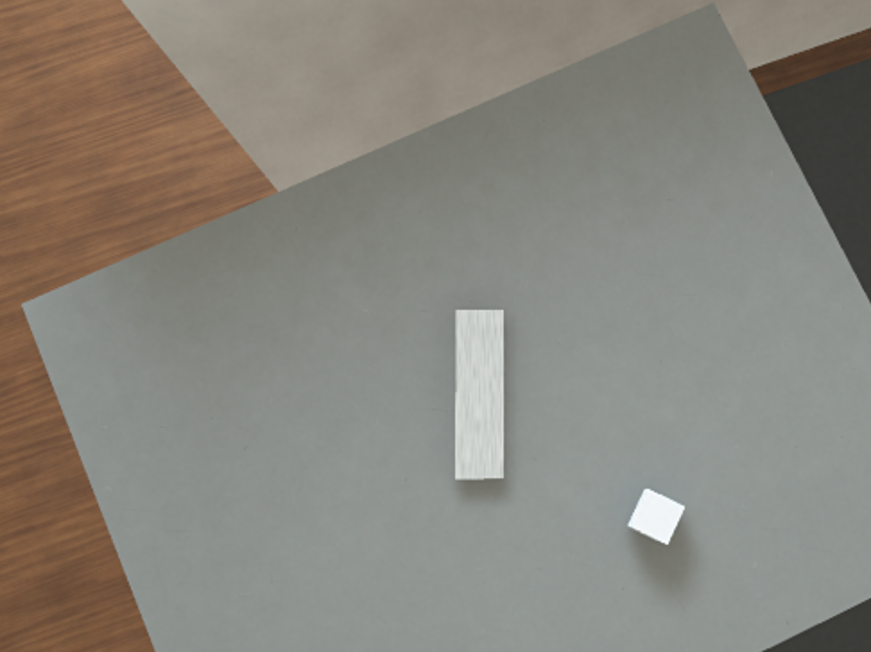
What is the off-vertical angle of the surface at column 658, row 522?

90°.

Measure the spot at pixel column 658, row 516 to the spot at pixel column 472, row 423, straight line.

13.2 cm.

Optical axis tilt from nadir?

10°.

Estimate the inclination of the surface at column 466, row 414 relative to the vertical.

90°.

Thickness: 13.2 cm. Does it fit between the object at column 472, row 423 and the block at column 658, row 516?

No.

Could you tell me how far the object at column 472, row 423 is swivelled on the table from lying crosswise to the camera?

89°.

